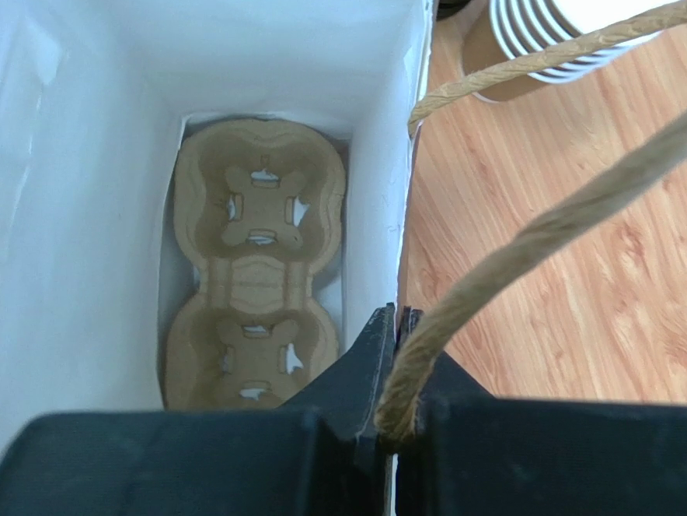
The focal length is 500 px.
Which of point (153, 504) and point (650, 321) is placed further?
point (650, 321)

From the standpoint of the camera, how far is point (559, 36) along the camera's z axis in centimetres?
27.2

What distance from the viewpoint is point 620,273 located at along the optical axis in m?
0.434

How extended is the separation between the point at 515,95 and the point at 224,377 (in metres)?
0.297

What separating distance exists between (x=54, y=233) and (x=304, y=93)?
0.145m

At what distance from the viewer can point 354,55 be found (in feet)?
0.794

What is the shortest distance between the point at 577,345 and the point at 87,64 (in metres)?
0.407

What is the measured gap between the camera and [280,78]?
276 millimetres

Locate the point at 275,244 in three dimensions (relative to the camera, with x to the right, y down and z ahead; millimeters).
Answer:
(-39, -8, 304)

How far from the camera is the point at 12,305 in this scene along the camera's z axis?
202 mm

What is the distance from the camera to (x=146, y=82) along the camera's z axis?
0.266m

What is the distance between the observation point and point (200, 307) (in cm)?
29.4

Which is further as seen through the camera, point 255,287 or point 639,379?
point 639,379

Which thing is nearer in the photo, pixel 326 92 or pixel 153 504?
pixel 153 504

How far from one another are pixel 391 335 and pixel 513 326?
330 millimetres

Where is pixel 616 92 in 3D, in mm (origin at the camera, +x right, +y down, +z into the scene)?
(251, -152, 435)

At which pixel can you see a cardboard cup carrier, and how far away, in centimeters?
(253, 263), 29.8 centimeters

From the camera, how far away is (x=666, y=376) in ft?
1.448
